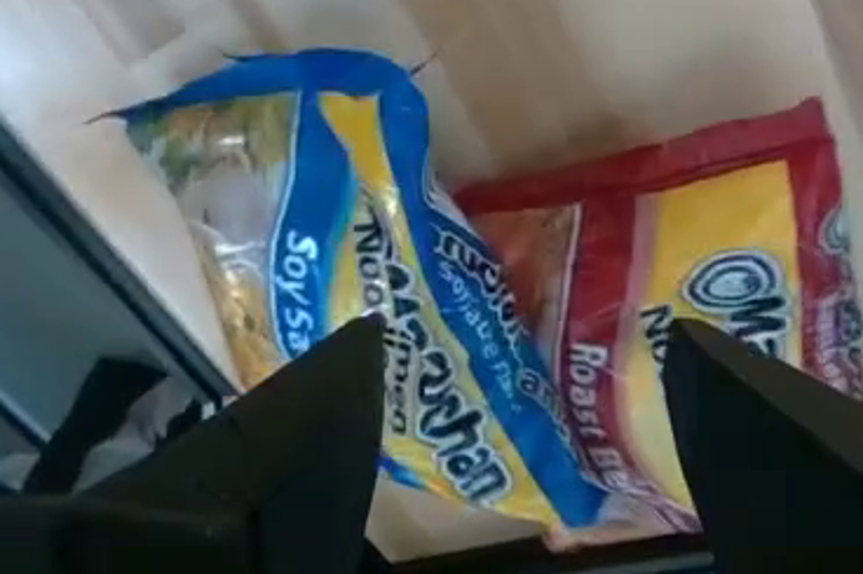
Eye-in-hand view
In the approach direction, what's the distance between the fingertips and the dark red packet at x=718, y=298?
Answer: ~52 mm
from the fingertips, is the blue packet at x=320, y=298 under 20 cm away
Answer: Yes
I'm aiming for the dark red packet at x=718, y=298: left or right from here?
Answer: Right
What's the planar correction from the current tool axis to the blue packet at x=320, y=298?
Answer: Left by 43 mm and down by 24 mm
